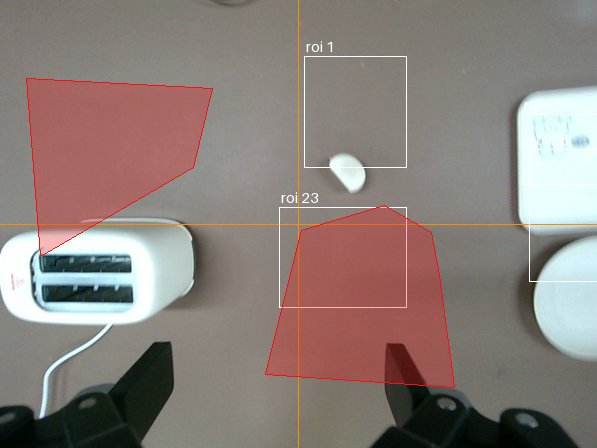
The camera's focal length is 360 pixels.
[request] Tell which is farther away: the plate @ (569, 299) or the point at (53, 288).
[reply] The plate @ (569, 299)
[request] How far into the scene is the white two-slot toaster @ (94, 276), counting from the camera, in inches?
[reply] About 20.2 in
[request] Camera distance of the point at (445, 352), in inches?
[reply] About 24.6 in
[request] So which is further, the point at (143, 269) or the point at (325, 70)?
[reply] The point at (325, 70)
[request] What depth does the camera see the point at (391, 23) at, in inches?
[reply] About 22.6 in
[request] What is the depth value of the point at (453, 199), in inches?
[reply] About 23.5 in
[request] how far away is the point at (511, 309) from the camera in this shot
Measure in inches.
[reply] About 24.1 in
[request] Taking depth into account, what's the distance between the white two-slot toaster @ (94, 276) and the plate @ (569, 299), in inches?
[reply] About 29.3 in
